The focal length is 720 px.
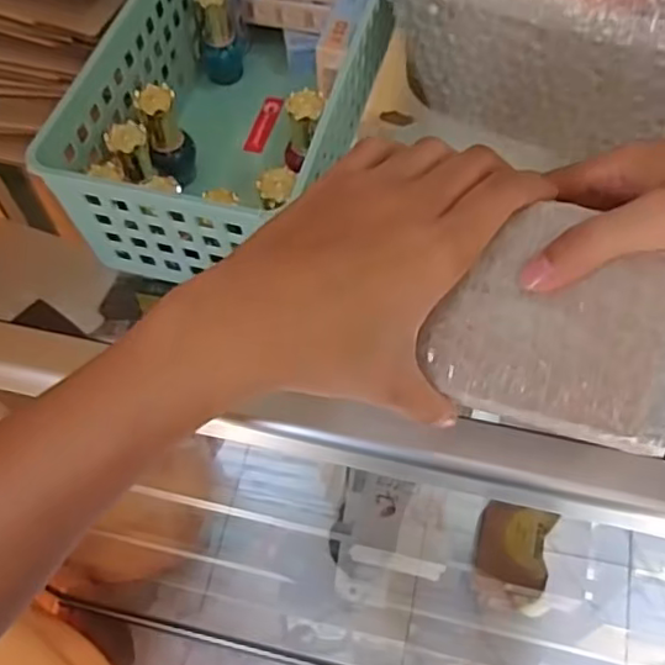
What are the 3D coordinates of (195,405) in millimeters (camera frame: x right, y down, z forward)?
(-48, 26, 249)

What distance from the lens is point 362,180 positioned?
0.896 feet

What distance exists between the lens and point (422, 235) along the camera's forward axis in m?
0.260

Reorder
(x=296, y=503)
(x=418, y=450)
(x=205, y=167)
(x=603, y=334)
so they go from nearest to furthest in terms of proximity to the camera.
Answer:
(x=603, y=334), (x=418, y=450), (x=205, y=167), (x=296, y=503)

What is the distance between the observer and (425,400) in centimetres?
29.1

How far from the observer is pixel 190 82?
500 millimetres

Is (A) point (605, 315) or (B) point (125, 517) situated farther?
(B) point (125, 517)

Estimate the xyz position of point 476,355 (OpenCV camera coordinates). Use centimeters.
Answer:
(5.8, 1.0, 29.1)

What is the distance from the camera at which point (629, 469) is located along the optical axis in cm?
38.3

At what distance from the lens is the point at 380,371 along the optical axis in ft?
0.899

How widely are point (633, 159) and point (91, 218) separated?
0.259 meters

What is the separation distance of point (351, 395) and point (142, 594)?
3.617ft

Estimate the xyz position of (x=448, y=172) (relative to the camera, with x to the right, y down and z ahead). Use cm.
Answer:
(4.4, -6.1, 28.3)

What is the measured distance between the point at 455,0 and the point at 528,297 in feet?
0.627

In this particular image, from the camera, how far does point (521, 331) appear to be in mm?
289

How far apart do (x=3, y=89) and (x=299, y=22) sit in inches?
7.58

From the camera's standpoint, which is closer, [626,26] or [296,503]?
[626,26]

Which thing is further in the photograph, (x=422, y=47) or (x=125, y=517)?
(x=125, y=517)

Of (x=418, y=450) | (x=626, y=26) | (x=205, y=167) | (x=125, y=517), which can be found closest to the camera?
(x=626, y=26)

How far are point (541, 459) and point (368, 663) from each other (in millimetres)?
801

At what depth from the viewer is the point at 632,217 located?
0.880 ft

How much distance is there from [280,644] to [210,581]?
0.245 meters

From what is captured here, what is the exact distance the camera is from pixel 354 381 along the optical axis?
0.896ft
